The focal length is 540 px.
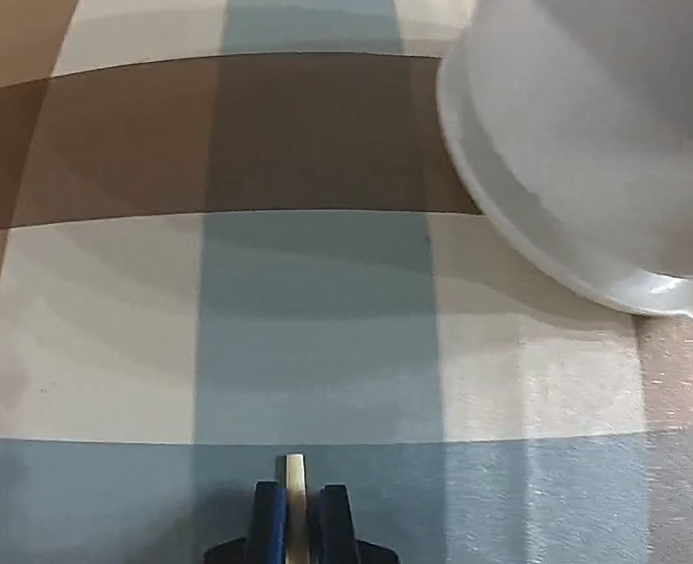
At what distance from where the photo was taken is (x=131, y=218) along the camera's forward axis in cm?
14.1

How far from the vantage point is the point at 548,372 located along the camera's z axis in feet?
0.441

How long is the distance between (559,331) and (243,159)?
0.329 feet

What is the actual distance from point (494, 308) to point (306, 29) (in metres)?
0.113

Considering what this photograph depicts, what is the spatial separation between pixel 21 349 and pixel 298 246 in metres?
0.080

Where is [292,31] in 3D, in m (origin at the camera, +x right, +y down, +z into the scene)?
(-0.017, -0.087, 0.172)

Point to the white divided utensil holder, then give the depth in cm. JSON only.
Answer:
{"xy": [648, 81], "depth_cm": 7.5}

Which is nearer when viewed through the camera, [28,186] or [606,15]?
[606,15]

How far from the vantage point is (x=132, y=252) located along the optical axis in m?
0.138

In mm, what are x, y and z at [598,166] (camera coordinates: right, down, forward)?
(50, -24, 98)

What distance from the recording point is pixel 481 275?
143mm

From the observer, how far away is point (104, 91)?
6.23 inches

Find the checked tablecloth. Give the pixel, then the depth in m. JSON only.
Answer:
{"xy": [90, 264], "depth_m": 0.135}

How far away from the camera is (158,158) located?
0.149 meters

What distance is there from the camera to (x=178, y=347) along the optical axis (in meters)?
0.129

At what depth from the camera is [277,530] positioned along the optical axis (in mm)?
95

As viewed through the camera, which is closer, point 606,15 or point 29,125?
point 606,15

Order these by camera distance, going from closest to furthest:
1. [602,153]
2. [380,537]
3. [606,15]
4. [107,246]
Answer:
[606,15] < [602,153] < [380,537] < [107,246]

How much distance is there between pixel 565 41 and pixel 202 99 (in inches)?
4.39
